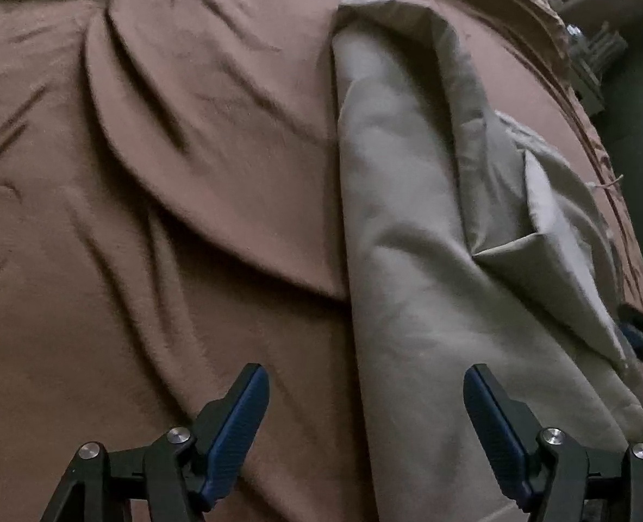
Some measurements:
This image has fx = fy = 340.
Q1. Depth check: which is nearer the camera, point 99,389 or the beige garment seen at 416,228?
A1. Point 99,389.

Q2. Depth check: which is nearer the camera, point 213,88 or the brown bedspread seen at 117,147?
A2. The brown bedspread seen at 117,147.

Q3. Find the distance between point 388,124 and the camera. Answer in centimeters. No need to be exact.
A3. 17 centimeters.

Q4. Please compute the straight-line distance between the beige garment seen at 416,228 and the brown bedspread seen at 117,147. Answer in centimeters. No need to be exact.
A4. 14 centimeters.

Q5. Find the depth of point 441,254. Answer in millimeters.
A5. 137 millimeters.

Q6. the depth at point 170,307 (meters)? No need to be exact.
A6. 0.12 meters.

